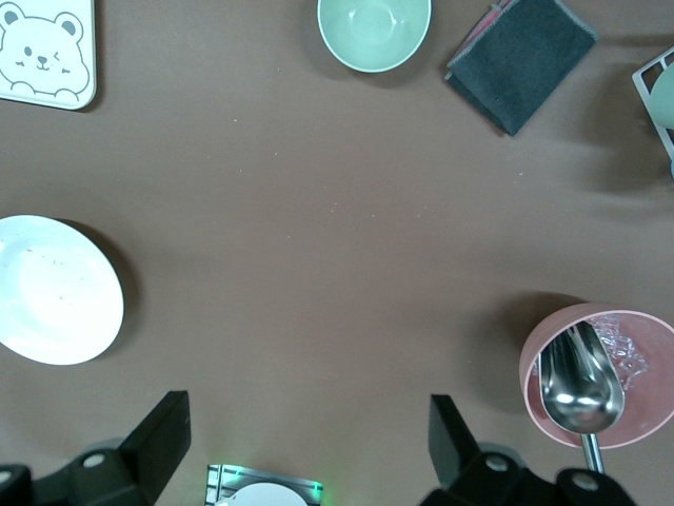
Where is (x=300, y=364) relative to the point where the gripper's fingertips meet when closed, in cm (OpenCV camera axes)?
(-4.9, 10.7, 45.6)

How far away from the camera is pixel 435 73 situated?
1.618 feet

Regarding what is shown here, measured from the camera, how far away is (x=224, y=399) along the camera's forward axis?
0.645 metres

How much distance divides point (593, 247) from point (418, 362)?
0.289 m

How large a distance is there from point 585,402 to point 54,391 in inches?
31.40

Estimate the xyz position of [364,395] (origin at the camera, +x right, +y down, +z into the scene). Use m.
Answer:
(0.039, 0.219, 0.630)

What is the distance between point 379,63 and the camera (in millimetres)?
473

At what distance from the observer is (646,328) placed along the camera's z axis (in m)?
0.519

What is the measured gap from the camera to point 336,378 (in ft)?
2.047

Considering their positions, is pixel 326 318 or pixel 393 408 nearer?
pixel 326 318

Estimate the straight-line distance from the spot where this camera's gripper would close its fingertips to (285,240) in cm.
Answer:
41.2

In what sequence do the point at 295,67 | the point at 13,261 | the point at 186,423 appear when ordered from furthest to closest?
the point at 13,261 → the point at 295,67 → the point at 186,423

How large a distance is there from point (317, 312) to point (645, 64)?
0.514 m

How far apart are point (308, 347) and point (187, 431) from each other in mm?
461

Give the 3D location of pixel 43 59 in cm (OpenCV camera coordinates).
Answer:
(-37.0, -24.4, 50.5)

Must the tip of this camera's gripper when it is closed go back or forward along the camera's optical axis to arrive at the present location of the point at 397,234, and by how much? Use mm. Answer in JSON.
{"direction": "forward", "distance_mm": 390}

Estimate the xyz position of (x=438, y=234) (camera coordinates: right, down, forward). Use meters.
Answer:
(0.134, -0.027, 0.551)

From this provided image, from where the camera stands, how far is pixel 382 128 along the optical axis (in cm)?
51.4

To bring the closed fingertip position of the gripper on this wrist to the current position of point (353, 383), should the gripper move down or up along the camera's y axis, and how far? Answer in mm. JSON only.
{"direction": "down", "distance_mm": 137}

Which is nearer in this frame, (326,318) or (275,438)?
(326,318)

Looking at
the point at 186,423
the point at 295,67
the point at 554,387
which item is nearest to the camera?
the point at 186,423

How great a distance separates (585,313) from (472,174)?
0.217 m

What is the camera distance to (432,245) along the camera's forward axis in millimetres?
556

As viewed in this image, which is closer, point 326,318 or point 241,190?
point 241,190

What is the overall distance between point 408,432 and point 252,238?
0.391m

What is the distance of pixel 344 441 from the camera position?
65.7 cm

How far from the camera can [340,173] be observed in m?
0.533
